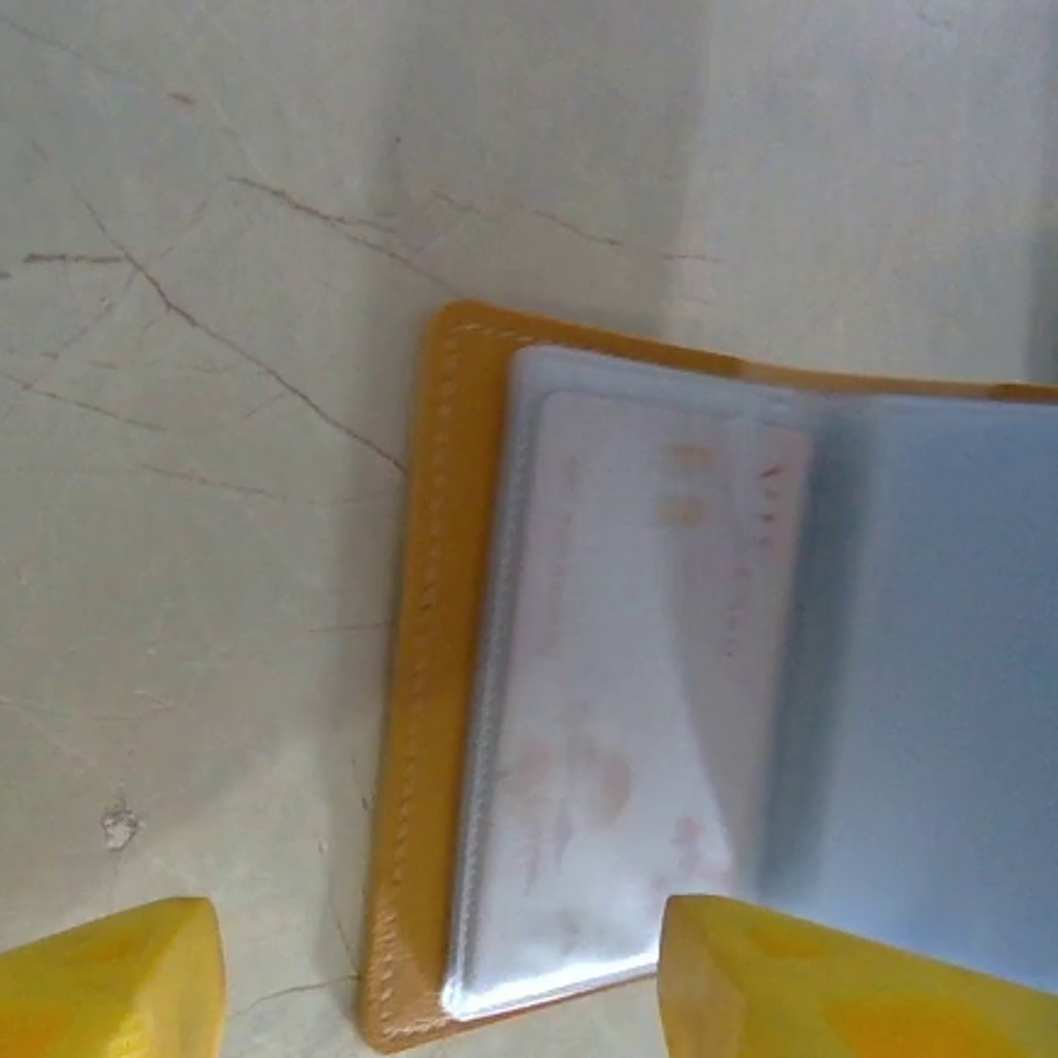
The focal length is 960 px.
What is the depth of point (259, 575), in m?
0.11
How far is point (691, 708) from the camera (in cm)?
15.6
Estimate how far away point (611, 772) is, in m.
0.15
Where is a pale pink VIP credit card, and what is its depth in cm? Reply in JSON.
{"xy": [665, 509], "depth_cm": 14.5}
